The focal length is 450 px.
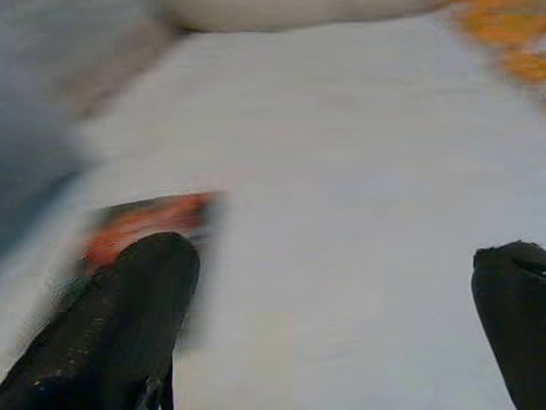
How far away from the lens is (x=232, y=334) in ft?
1.224

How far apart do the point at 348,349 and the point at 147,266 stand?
0.295 meters

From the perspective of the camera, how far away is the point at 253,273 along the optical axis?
0.432 m

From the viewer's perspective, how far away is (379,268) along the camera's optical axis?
41.4cm

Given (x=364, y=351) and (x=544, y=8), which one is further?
(x=544, y=8)

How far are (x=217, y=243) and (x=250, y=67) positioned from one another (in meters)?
0.575

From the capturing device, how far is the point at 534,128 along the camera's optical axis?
1.943ft

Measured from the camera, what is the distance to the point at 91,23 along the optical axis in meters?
0.944

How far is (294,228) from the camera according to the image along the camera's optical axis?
0.481m

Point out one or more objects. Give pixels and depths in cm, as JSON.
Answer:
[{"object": "book", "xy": [143, 226], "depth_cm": 49.5}]

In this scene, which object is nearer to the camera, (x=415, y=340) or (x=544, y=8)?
(x=415, y=340)

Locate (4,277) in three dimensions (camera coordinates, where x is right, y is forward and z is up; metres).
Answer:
(-0.277, 0.476, -0.076)

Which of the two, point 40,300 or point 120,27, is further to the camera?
point 120,27

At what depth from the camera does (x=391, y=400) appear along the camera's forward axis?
12.27 inches

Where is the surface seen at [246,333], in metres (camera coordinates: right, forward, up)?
(-0.022, 0.372, -0.108)

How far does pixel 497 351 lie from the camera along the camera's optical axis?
85 mm

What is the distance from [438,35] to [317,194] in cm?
64.2

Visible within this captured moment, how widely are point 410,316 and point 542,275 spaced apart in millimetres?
307
